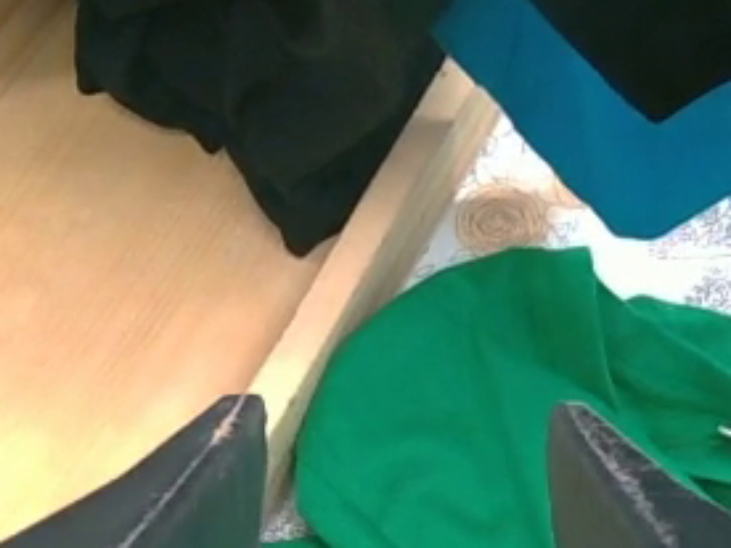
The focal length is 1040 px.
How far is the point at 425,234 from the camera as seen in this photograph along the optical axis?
43.5 centimetres

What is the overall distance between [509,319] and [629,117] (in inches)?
3.83

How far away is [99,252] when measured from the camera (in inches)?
18.05

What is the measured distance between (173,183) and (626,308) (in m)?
0.207

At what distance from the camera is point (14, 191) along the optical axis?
47.9 centimetres

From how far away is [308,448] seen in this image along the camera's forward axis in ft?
1.225

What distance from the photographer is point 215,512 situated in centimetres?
11.6

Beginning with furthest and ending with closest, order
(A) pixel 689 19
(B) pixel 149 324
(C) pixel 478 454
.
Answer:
1. (B) pixel 149 324
2. (C) pixel 478 454
3. (A) pixel 689 19

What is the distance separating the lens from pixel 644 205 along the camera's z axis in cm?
34.5

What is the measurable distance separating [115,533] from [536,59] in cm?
26.1

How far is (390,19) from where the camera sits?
30.5 centimetres

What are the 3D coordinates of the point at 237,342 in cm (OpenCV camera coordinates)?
(-5.2, 2.8, 42.9)

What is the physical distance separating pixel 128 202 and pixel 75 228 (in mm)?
26

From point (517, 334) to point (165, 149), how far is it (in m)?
0.194

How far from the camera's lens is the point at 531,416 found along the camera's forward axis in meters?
0.356

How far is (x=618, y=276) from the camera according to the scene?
426mm

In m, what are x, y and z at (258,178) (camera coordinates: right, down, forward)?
(-0.042, -0.038, 0.418)

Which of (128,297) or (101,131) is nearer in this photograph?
(128,297)

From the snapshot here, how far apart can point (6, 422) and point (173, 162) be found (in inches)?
5.28

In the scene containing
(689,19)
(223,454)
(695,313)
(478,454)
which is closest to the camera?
(223,454)

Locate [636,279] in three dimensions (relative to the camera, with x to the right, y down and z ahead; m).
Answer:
(0.112, 0.002, 0.425)

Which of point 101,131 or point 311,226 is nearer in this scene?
point 311,226
